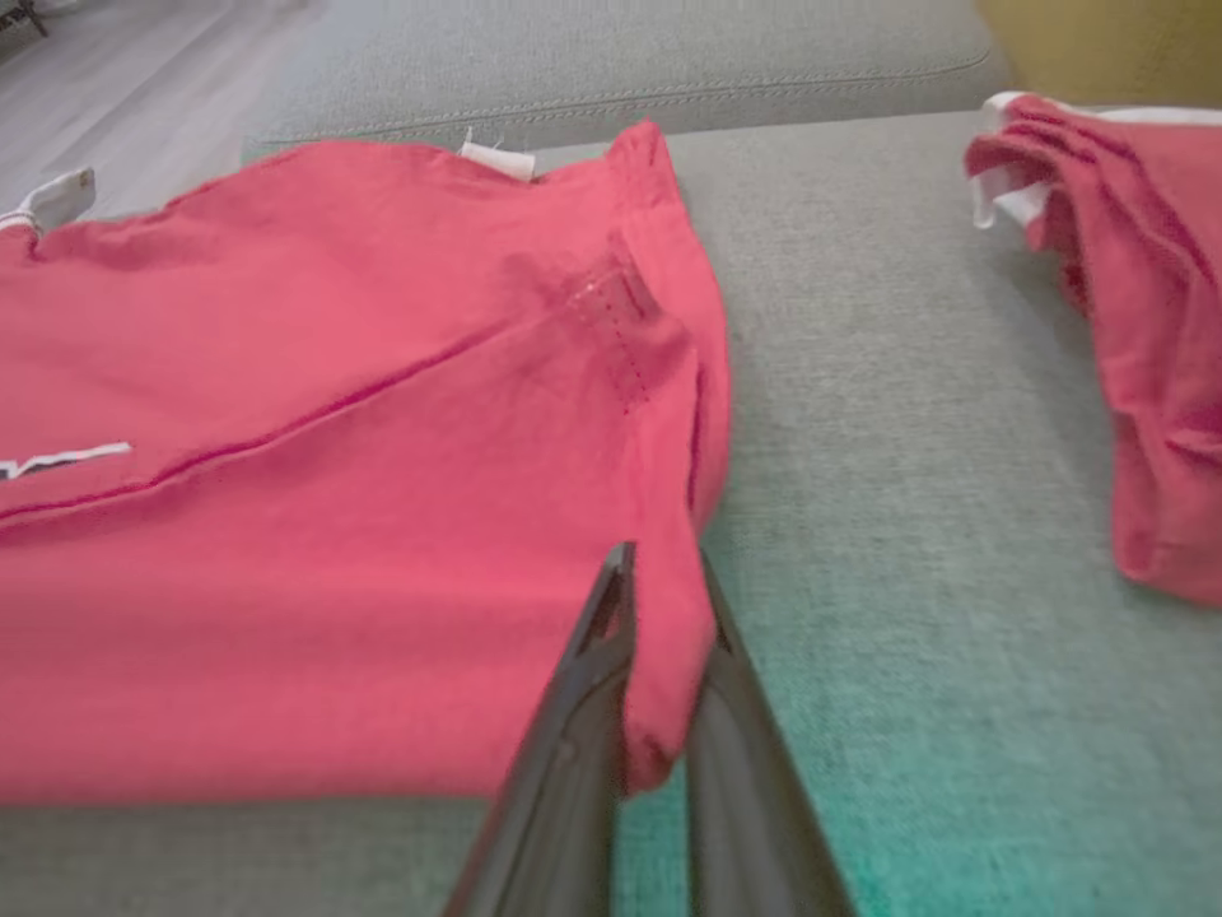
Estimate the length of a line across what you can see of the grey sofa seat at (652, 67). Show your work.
Real span ≈ 49.3 cm
Edges: (275, 81), (997, 55)
Span in pixels = sqrt((997 - 275)^2 + (81 - 55)^2) = 722 px
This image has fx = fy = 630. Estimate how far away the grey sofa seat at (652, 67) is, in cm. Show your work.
Distance from the camera = focal length * real span / span in pixels = 630 * 49.3 / 722 = 43.0 cm
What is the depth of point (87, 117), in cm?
144.0
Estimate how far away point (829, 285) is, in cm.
18.0
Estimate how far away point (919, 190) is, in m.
0.216
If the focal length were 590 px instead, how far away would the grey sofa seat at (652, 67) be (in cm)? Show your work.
Distance from the camera = focal length * real span / span in pixels = 590 * 49.3 / 722 = 40.3 cm
